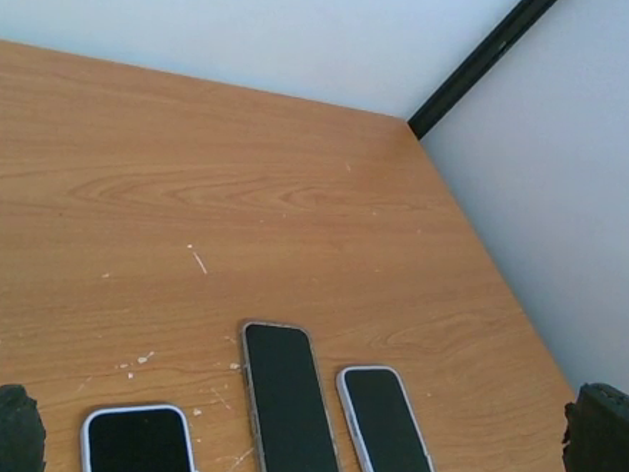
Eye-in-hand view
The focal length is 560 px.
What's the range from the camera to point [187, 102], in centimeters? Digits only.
66.4
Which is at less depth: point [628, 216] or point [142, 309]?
point [142, 309]
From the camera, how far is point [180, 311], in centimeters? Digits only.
48.8
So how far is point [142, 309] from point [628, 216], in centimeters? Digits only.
62.9
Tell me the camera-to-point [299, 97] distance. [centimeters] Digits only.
81.4
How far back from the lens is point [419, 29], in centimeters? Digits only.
80.1
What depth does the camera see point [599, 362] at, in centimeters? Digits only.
77.0
